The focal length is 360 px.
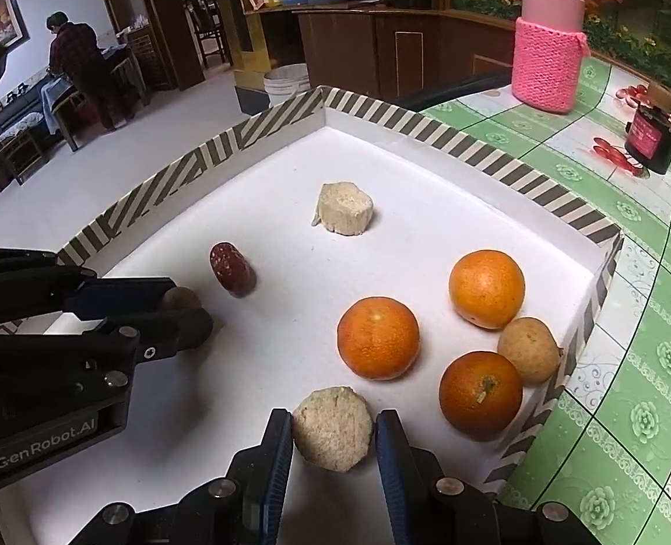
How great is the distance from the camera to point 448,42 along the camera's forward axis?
1.091 metres

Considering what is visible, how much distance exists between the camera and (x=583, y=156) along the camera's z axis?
0.843ft

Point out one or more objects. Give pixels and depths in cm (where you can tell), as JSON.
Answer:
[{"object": "person", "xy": [78, 63]}, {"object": "oranges", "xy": [378, 338], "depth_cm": 12.5}, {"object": "beige chunk", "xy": [332, 436], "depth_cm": 10.6}]

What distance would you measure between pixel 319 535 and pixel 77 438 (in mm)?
87

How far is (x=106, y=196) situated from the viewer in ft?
5.976

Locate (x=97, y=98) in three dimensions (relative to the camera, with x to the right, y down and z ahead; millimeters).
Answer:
(-2128, -1706, 2485)

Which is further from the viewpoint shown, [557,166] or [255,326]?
[557,166]

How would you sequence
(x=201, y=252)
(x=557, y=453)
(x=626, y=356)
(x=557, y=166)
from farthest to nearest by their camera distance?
(x=557, y=166) → (x=201, y=252) → (x=626, y=356) → (x=557, y=453)

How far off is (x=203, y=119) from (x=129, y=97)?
144.6 centimetres

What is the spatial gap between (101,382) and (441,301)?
14.1 centimetres

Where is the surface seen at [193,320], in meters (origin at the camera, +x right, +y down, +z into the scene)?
(-0.061, 0.019, 0.144)

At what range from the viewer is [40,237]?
1.710 metres

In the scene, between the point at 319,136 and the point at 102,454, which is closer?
the point at 102,454

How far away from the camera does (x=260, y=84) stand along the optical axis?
1.887 meters

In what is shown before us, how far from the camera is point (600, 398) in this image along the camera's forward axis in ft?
0.409

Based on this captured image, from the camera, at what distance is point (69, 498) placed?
0.108 metres

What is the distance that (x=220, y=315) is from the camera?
0.546 feet

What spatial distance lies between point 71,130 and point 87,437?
3.978m
